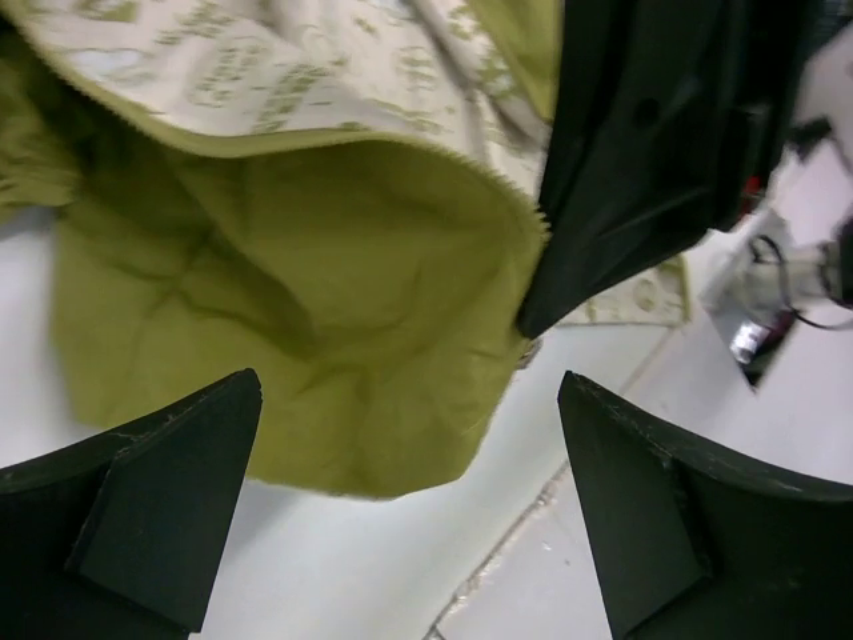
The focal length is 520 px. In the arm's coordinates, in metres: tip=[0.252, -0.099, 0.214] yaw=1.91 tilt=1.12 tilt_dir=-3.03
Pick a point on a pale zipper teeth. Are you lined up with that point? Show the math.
Pale zipper teeth: at (520, 196)
Where the gripper would land if it went straight down: (280, 408)
Error right in the picture ~ 0.037 m
Error up in the picture ~ 0.062 m
Picture right, in the arm's axes = (cos(yaw), sin(yaw)) = (cos(1.91), sin(1.91)) = (-0.333, 0.943)
Picture up, in the arm's axes = (-sin(yaw), cos(yaw)) = (-0.943, -0.333)
Move = error right * picture right + error up * picture up = 0.037 * (-0.333, 0.943) + 0.062 * (-0.943, -0.333) = (-0.071, 0.014) m
Target = tip + move = (0.252, -0.099) + (-0.071, 0.014) = (0.181, -0.085) m
Length of the move = sqrt((-0.071)**2 + 0.014**2) = 0.072 m
Lined up (within 0.02 m)? 0.072 >= 0.02, so no
